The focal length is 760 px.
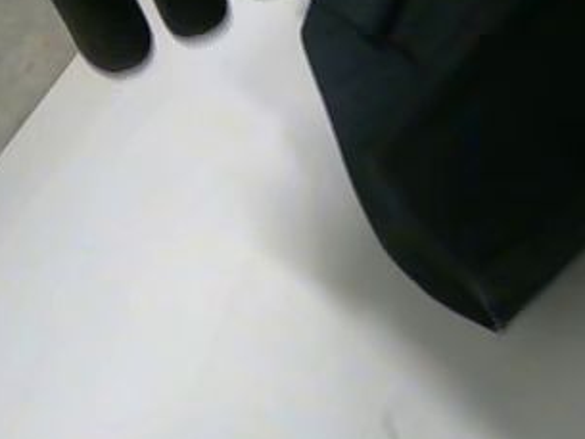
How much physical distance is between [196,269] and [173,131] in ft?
0.35

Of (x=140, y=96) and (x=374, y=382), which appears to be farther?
(x=140, y=96)

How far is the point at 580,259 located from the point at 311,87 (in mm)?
145

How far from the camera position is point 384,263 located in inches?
7.96

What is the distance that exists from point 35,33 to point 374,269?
48.8cm

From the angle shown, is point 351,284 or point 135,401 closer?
point 351,284

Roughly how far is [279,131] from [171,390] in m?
0.10

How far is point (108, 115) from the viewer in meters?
0.45

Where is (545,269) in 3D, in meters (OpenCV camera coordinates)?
(0.056, 0.011, 0.165)

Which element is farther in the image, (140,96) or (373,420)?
(140,96)

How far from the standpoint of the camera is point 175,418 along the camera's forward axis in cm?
23.6

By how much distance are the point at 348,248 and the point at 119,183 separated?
0.617ft

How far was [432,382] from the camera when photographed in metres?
0.17

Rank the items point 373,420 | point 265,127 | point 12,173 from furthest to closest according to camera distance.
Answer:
point 12,173
point 265,127
point 373,420

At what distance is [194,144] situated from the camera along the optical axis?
13.04 inches

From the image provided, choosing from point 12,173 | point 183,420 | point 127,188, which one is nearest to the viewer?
point 183,420

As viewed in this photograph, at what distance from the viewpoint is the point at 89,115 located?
48.0cm

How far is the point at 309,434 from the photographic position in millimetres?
191

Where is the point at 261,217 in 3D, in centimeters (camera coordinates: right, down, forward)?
(-1.0, -0.1, 25.9)

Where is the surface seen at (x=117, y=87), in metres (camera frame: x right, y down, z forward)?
(-0.107, -0.082, 0.468)

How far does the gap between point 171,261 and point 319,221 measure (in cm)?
7.9

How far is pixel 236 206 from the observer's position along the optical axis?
0.28m

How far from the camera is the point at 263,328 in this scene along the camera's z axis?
0.23m
